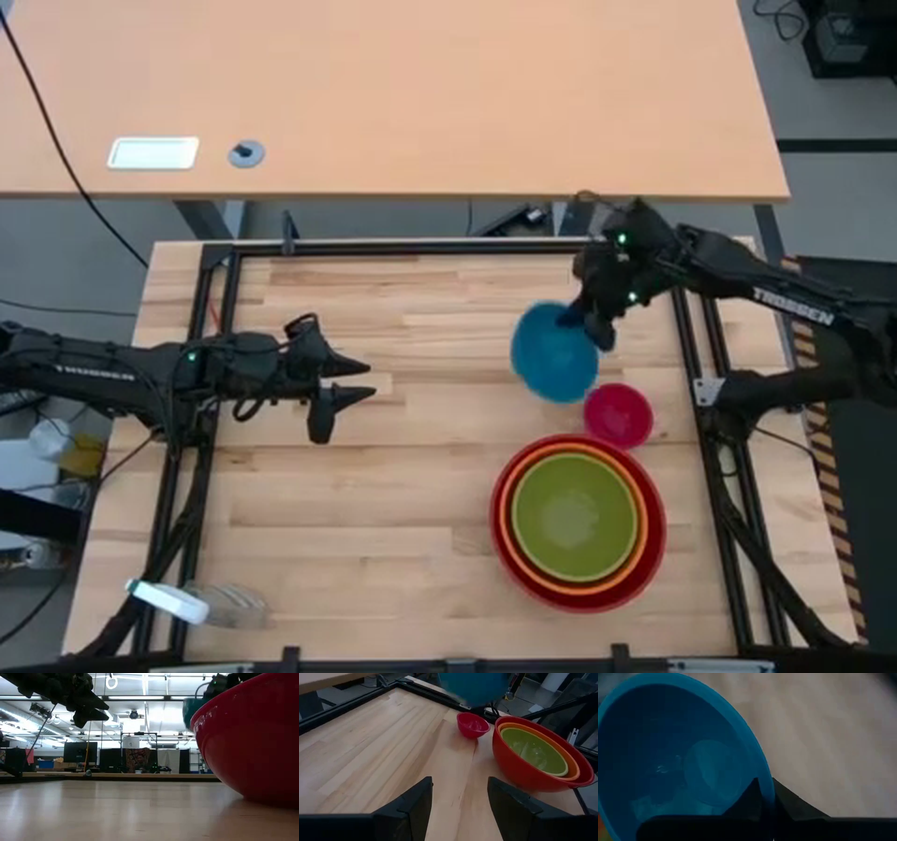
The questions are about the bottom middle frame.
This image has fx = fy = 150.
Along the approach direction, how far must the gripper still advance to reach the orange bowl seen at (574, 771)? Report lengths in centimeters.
That'd be 23 centimeters.
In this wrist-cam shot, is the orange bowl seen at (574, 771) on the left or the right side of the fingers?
Right, judging by the image.
